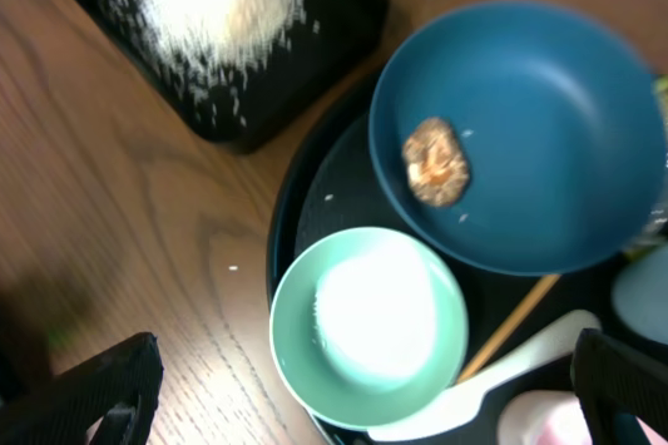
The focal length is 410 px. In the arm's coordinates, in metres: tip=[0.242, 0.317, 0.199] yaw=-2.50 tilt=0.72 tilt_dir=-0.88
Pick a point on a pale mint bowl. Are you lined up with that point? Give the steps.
Pale mint bowl: at (370, 322)
Spot straight below the gripper: (378, 349)
Gap right in the image: about -0.006 m
Gap up in the image: about 0.018 m
Image right, in the arm's axes = (cos(yaw), sin(yaw)) = (cos(-2.50), sin(-2.50)) = (-0.801, -0.598)
Image up, in the arm's axes = (-sin(yaw), cos(yaw)) = (0.598, -0.801)
Move = gap right * image right + gap up * image up = -0.006 * (-0.801, -0.598) + 0.018 * (0.598, -0.801) = (0.016, -0.011) m
New position = tip + move = (0.242, 0.317) + (0.016, -0.011) = (0.258, 0.306) m
Distance to move = sqrt(0.016^2 + (-0.011)^2) = 0.019 m
Lined up (within 0.02 m)? 0.019 < 0.02, so yes
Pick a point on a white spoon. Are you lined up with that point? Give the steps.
White spoon: at (519, 362)
Spot straight below the gripper: (378, 349)
Gap right in the image: about 0.098 m
Gap up in the image: about -0.008 m
Image right, in the arm's axes = (cos(yaw), sin(yaw)) = (cos(-2.50), sin(-2.50)) = (-0.801, -0.598)
Image up, in the arm's axes = (-sin(yaw), cos(yaw)) = (0.598, -0.801)
Move = gap right * image right + gap up * image up = 0.098 * (-0.801, -0.598) + (-0.008) * (0.598, -0.801) = (-0.083, -0.052) m
New position = tip + move = (0.242, 0.317) + (-0.083, -0.052) = (0.159, 0.265) m
Distance to move = sqrt((-0.083)^2 + (-0.052)^2) = 0.098 m
Lined up (within 0.02 m)? 0.098 >= 0.02, so no
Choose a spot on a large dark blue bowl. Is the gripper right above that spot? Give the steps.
Large dark blue bowl: at (519, 132)
Spot straight below the gripper: (378, 349)
Gap right in the image: about 0.112 m
Gap up in the image: about 0.167 m
Image right, in the arm's axes = (cos(yaw), sin(yaw)) = (cos(-2.50), sin(-2.50)) = (-0.801, -0.598)
Image up, in the arm's axes = (-sin(yaw), cos(yaw)) = (0.598, -0.801)
Move = gap right * image right + gap up * image up = 0.112 * (-0.801, -0.598) + 0.167 * (0.598, -0.801) = (0.010, -0.201) m
New position = tip + move = (0.242, 0.317) + (0.010, -0.201) = (0.252, 0.116) m
Distance to move = sqrt(0.010^2 + (-0.201)^2) = 0.201 m
Lined up (within 0.02 m)? 0.201 >= 0.02, so no
